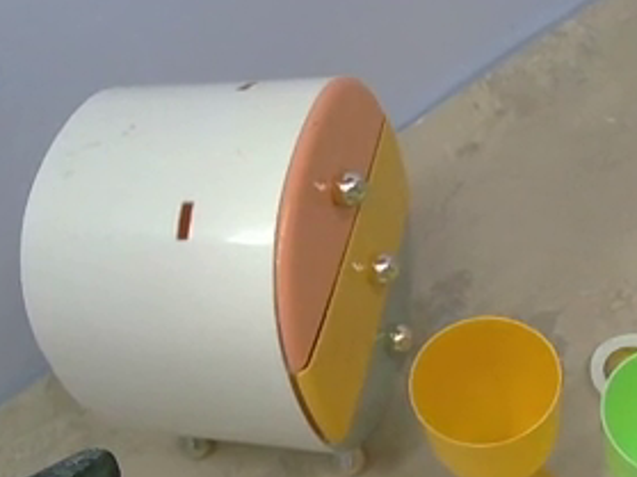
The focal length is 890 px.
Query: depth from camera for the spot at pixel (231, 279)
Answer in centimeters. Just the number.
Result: 49.1
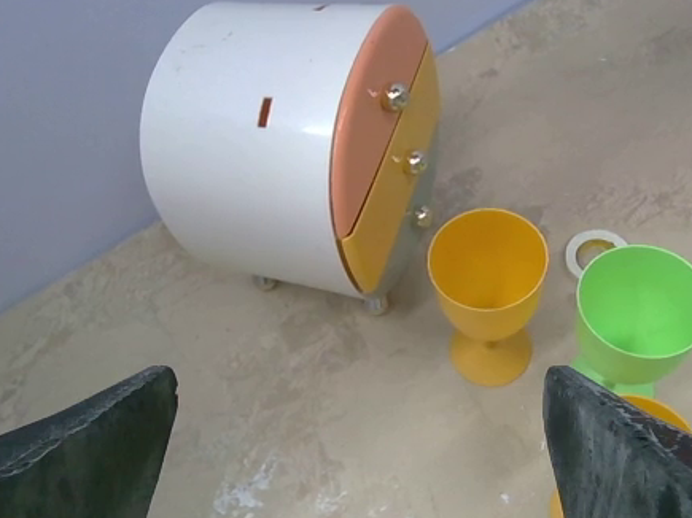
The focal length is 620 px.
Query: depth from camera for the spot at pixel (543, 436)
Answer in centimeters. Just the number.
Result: 51.3
